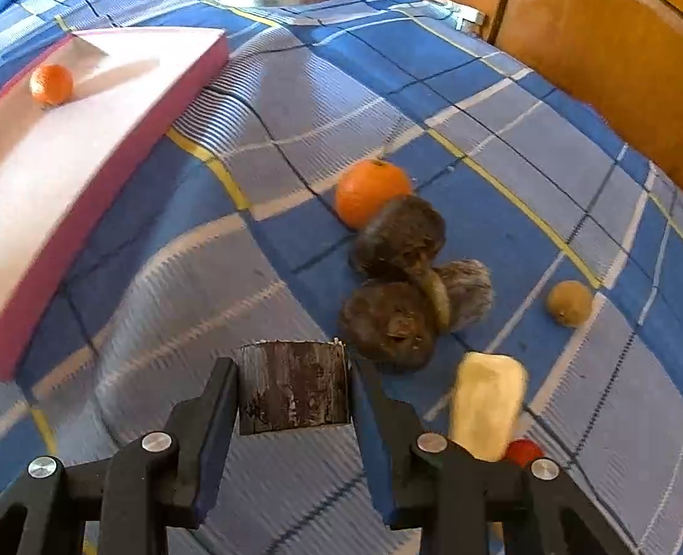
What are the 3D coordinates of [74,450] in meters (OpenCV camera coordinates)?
(-0.108, 0.075, 0.122)

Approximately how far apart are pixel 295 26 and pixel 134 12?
0.757ft

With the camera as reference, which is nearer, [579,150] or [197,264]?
[197,264]

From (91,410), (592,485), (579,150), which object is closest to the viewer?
(91,410)

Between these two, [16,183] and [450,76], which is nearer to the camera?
[16,183]

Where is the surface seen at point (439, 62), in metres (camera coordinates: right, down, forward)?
(0.099, -0.202, 0.322)

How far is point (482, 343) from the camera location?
0.191 meters

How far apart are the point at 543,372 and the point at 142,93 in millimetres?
337

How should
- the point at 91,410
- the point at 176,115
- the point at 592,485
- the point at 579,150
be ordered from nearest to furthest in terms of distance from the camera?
the point at 91,410, the point at 592,485, the point at 176,115, the point at 579,150

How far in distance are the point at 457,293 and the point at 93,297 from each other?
7.01 inches

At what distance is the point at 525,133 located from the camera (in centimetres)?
28.5

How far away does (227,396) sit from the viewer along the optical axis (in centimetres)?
9.7

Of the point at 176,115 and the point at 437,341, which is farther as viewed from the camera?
the point at 176,115

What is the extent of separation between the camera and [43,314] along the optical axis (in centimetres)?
15.9

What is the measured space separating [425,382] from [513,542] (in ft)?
0.375

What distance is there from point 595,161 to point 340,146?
9.29 inches

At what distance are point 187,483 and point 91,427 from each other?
0.288 feet

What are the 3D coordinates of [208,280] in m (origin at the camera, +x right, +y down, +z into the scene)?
(-0.060, 0.001, 0.169)

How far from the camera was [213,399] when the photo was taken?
0.301ft

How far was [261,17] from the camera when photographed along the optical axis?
32.9 centimetres

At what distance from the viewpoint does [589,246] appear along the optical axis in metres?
0.234

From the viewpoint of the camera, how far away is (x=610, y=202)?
0.261 meters

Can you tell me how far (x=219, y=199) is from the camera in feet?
0.613
